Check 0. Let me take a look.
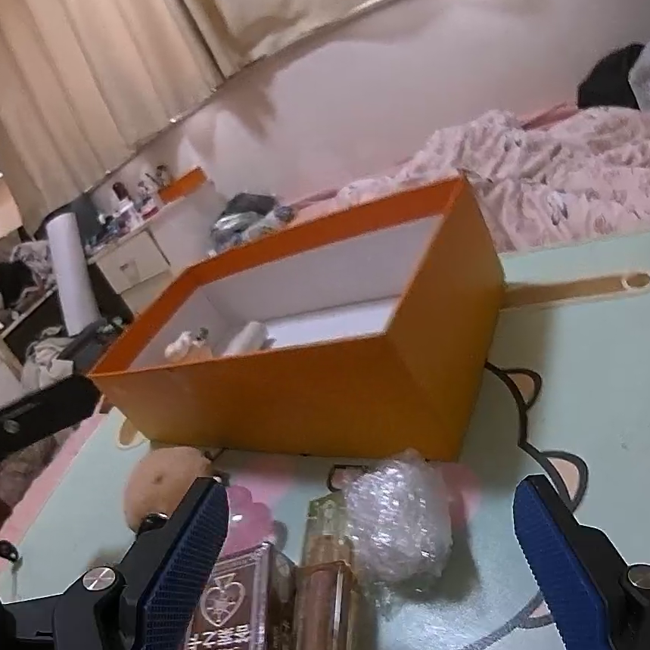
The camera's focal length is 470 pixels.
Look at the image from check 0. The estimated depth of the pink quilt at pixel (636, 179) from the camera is 620 mm.
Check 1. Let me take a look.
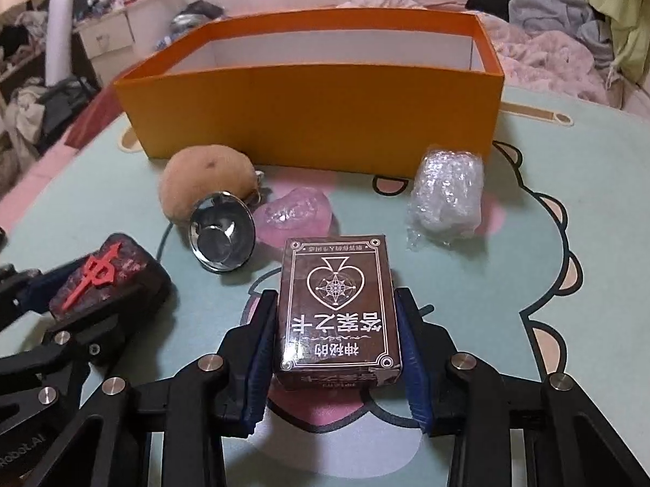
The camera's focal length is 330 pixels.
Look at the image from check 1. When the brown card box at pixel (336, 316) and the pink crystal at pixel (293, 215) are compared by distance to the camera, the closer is the brown card box.
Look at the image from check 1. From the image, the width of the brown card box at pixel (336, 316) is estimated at 38 mm.
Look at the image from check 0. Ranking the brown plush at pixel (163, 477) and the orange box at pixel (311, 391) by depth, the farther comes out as the brown plush.
